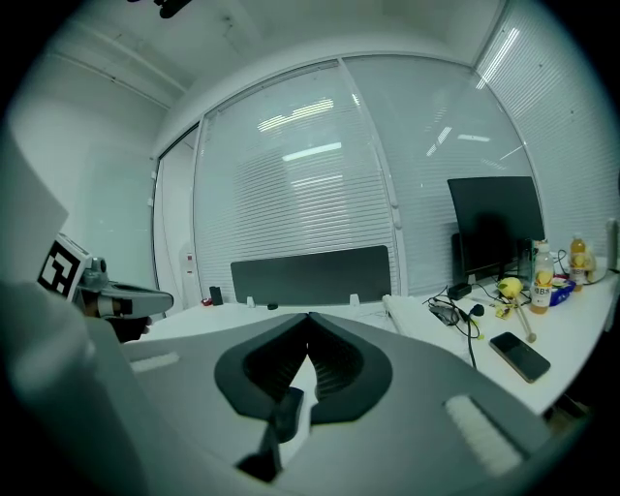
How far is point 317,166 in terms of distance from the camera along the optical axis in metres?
0.673

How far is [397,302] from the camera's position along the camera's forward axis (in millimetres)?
459

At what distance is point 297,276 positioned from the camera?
659mm

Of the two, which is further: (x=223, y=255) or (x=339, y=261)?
(x=223, y=255)

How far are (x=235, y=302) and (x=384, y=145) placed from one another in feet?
3.855

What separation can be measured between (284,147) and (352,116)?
40.8 centimetres

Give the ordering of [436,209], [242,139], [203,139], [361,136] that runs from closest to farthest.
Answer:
[436,209], [361,136], [242,139], [203,139]

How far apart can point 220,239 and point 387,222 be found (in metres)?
0.922

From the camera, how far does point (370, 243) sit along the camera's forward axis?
0.610m

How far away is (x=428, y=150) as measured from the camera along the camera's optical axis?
0.533m

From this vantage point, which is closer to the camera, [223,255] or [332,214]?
[332,214]

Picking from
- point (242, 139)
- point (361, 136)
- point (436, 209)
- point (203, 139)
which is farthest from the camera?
point (203, 139)

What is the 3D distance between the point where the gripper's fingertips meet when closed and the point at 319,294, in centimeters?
56.1

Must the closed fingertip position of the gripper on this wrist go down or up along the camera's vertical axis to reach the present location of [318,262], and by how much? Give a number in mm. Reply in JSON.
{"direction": "down", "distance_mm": 35}

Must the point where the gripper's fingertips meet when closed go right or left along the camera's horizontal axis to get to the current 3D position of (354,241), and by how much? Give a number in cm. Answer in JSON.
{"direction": "right", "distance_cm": 20.2}

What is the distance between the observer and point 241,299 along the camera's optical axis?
75.0 cm

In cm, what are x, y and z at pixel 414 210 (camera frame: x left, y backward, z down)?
(-46.4, -56.3, -13.9)

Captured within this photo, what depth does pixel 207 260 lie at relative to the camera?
85.6 centimetres

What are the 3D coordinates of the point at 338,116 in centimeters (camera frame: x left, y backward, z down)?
(-15.7, -64.4, -68.0)

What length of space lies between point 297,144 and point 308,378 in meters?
0.938

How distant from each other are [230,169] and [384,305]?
112.0cm

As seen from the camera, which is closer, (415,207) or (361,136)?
(415,207)

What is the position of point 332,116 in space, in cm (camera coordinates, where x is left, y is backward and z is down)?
(-12.7, -65.2, -68.6)

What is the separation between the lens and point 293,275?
66.5cm

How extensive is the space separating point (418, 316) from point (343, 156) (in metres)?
0.718

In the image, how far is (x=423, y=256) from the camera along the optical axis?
0.551 meters

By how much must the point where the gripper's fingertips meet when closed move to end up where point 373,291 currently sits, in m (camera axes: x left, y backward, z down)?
(-0.277, -0.467, 0.156)
